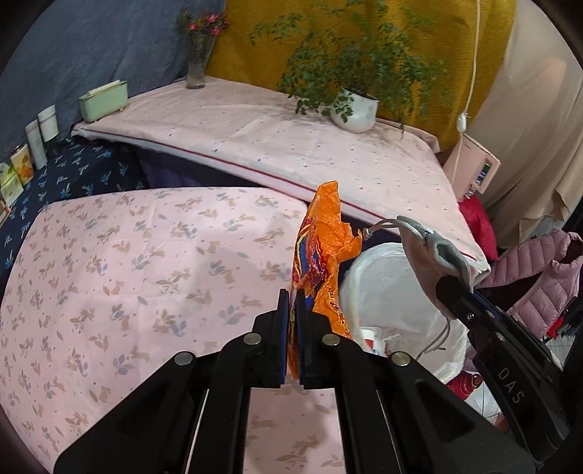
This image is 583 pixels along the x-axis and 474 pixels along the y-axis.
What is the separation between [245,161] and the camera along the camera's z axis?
0.428m

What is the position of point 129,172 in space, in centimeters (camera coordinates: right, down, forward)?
(-56.9, -22.5, 60.9)

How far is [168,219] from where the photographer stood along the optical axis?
0.338 m

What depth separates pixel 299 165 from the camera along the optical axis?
0.448 m

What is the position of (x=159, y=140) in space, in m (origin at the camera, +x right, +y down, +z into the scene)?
(-0.324, -0.234, 0.440)

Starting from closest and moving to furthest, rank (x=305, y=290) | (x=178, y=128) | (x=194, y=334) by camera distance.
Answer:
1. (x=305, y=290)
2. (x=194, y=334)
3. (x=178, y=128)

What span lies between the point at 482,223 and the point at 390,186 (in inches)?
21.27

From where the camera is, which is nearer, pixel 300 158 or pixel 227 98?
pixel 300 158

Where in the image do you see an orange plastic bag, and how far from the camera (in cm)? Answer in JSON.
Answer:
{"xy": [321, 263], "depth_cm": 13.6}

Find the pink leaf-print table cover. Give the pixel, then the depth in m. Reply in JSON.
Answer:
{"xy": [128, 277], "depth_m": 0.255}

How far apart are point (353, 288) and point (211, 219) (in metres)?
0.248

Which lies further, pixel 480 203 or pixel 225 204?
pixel 480 203

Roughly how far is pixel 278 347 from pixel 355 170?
488 millimetres

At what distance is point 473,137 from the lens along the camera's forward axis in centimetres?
64.5

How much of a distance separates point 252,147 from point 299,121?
0.288 meters

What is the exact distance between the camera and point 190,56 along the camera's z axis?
71.2 centimetres

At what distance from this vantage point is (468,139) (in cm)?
55.3

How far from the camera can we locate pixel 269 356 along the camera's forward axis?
72 millimetres

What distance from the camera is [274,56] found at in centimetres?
76.9
